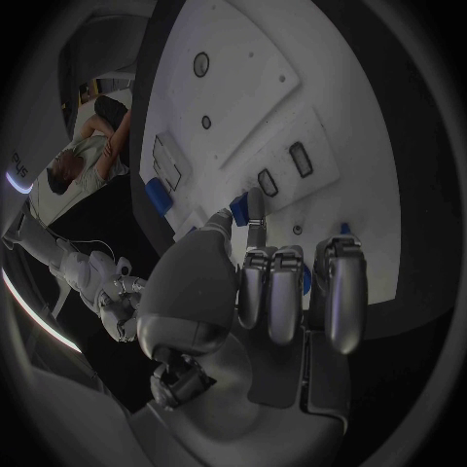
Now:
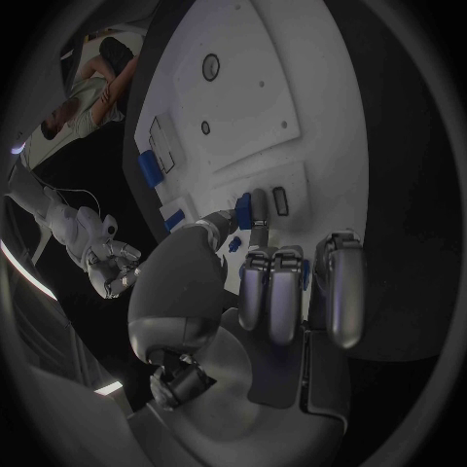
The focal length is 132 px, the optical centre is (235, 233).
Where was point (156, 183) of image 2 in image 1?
[165, 208]
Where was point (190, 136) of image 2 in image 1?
[192, 142]
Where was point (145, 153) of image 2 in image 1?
[151, 181]
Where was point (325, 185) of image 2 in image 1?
[339, 122]
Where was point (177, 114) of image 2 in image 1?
[176, 127]
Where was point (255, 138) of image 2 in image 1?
[257, 105]
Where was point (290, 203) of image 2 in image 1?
[311, 156]
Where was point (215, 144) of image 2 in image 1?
[218, 133]
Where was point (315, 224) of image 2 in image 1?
[343, 172]
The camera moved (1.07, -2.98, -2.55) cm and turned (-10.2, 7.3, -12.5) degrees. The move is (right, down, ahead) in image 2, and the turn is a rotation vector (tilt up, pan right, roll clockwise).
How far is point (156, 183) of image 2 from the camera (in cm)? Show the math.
Same point in image 1: (165, 208)
Lens distortion: too large to triangulate
Depth by eye ≈ 23.1 cm
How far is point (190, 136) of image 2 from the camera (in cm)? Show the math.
Same point in image 1: (192, 142)
Lens distortion: too large to triangulate
Depth by eye ≈ 15.2 cm
